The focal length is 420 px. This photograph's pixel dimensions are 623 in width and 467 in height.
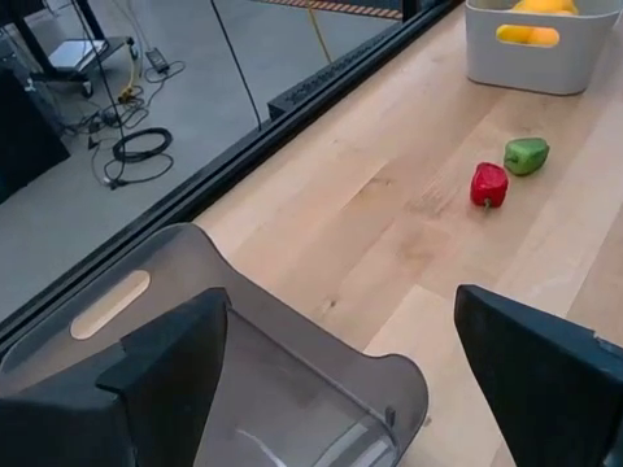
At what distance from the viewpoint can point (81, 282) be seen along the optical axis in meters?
0.335

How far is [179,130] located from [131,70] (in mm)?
924

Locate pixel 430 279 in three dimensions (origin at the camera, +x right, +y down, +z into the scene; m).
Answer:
(0.087, 0.034, 0.312)

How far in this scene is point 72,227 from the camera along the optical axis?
177.3 centimetres

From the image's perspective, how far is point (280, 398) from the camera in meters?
0.267

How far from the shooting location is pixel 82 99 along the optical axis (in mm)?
2589

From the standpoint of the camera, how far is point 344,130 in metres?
0.462

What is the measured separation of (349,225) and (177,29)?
354.5 cm

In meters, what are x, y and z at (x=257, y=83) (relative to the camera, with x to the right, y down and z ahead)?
(-0.320, -0.888, 2.494)

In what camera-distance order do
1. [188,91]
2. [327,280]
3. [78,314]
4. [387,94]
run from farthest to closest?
[188,91]
[387,94]
[327,280]
[78,314]

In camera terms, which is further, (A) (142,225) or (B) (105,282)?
(A) (142,225)

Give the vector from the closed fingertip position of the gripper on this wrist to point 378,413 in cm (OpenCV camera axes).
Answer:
(3.2, 8.6, 14.0)

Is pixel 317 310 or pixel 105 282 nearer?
pixel 105 282

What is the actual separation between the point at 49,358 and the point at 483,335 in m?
0.244

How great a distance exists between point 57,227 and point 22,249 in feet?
0.523

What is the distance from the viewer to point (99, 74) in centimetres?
277.2

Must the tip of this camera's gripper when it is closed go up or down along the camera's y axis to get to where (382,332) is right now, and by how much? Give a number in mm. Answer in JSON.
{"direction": "down", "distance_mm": 47}

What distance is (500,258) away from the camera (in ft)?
1.037

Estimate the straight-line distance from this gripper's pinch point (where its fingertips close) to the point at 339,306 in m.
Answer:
0.200

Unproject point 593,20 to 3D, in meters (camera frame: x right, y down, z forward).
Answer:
(0.256, -0.194, 0.387)

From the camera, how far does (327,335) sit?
0.771ft

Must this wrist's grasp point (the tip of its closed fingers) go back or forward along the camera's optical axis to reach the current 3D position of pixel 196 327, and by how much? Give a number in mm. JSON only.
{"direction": "back", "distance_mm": 24}

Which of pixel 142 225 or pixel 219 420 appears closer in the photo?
pixel 219 420

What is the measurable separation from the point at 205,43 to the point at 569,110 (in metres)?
3.079

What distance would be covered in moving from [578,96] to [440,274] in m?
0.283

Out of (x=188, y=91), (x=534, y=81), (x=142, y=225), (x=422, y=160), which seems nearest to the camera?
(x=142, y=225)

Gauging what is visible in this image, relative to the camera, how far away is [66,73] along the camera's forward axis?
2.566 m
